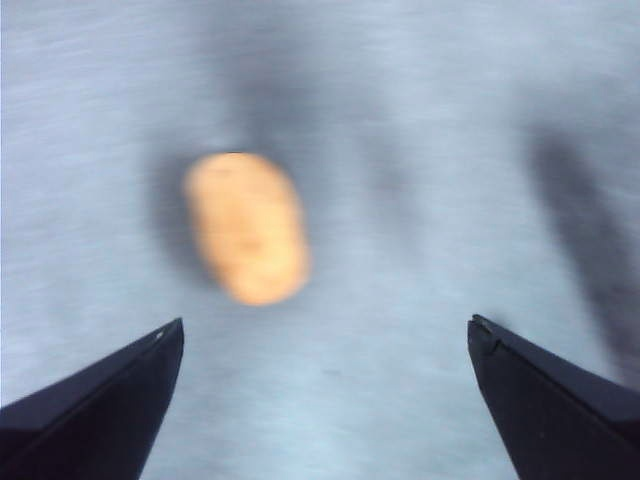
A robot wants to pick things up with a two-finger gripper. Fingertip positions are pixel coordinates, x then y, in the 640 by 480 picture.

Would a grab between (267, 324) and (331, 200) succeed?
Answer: No

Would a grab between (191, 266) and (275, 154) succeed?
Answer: Yes

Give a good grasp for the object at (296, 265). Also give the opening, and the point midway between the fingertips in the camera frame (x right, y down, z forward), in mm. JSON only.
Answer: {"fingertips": [[188, 244], [311, 214]], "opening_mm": 78, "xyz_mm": [-48, -7, 284]}

